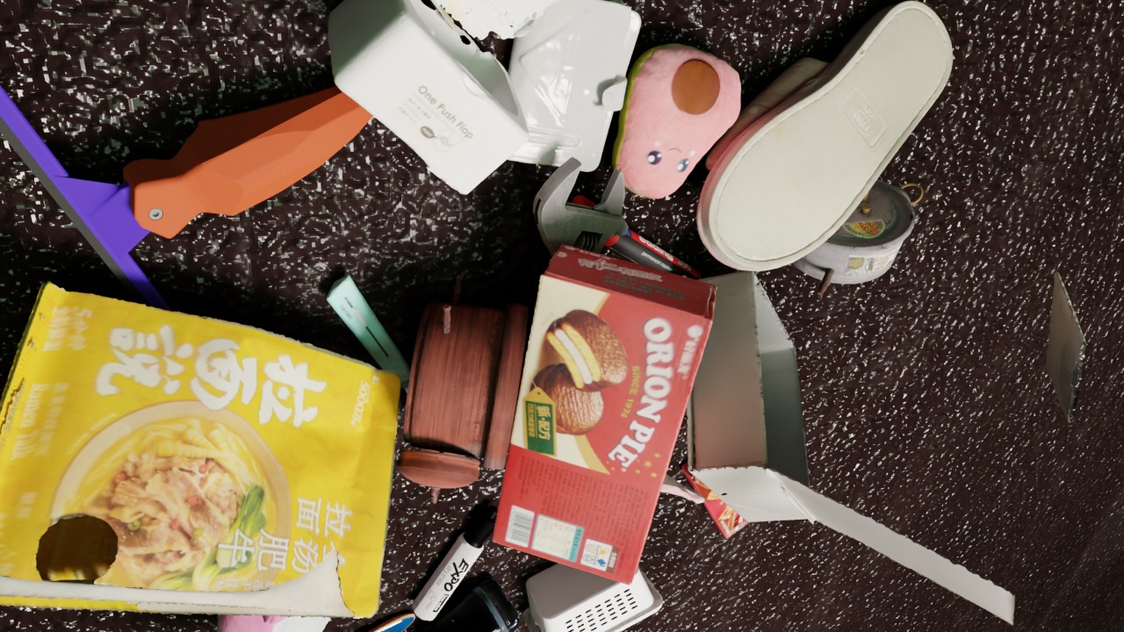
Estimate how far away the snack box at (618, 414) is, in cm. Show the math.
Edge pixels: (636, 264), (554, 562)
Physical size across the line of sight ≈ 22.2 cm
Apparent size = √((636 - 554)² + (562 - 264)²) = 309 px
Focal length ≈ 810 px
Distance = focal length × physical size / apparent size = 810 × 22.2 / 309 = 58.2 cm
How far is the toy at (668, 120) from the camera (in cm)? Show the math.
Edge pixels: (665, 44), (665, 198)
Physical size across the line of sight ≈ 10.9 cm
Apparent size = 198 - 44 = 154 px
Distance = focal length × physical size / apparent size = 810 × 10.9 / 154 = 57.3 cm
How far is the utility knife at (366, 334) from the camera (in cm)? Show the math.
Edge pixels: (334, 281), (406, 389)
Physical size across the line of sight ≈ 9.4 cm
Apparent size = √((406 - 334)² + (389 - 281)²) = 130 px
Distance = focal length × physical size / apparent size = 810 × 9.4 / 130 = 58.6 cm
